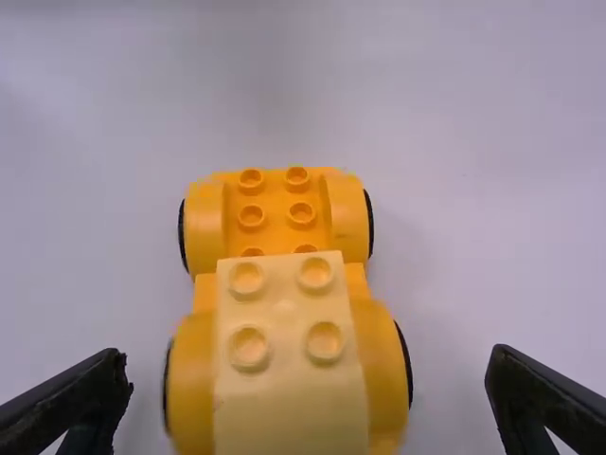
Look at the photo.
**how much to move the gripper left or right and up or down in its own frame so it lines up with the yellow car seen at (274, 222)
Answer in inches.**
Left 0.4 inches, up 0.9 inches

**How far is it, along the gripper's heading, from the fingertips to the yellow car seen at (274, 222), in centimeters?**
4.2 centimeters

